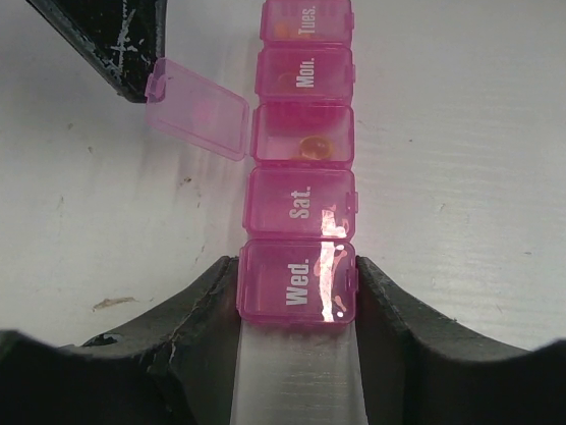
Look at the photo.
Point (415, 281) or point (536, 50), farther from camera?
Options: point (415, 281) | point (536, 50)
point (536, 50)
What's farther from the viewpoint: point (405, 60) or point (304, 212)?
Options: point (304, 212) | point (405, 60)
point (405, 60)
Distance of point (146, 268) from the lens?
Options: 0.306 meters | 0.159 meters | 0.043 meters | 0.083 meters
0.159 meters
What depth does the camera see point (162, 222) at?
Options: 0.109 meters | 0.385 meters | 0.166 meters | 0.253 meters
0.166 meters
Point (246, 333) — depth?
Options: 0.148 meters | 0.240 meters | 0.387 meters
0.148 meters
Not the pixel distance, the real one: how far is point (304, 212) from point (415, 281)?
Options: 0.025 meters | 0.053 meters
0.053 meters
